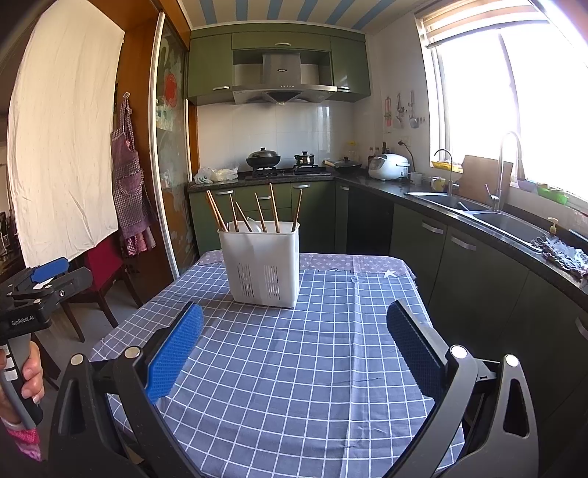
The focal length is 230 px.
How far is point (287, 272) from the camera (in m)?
0.40
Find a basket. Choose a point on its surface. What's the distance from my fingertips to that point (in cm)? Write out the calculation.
Where the fingertips would meet: at (293, 305), depth ≈ 12.9 cm
Basket: at (262, 263), depth ≈ 40.0 cm
Ahead = object depth − fingertip depth = 40.0 − 12.9 = 27.1 cm
Right of the fingertips ≈ -5.4 cm
Down from the fingertips ≈ 0.0 cm
Total distance = √(ahead² + right² + down²) = √(27.1² + (-5.4)² + 0.0²) = 27.6 cm
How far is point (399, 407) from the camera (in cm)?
21.1
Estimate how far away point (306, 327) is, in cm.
38.2
